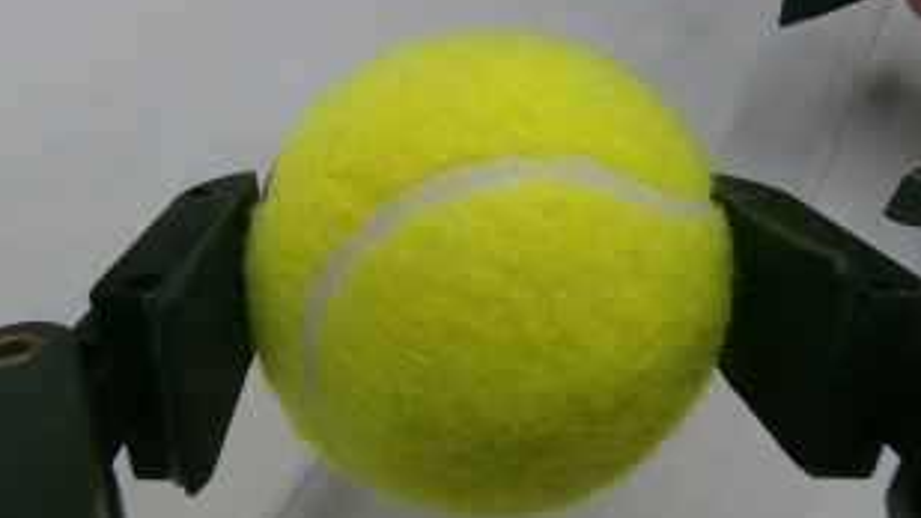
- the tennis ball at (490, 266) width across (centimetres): 6.8
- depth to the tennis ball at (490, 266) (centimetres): 7.6
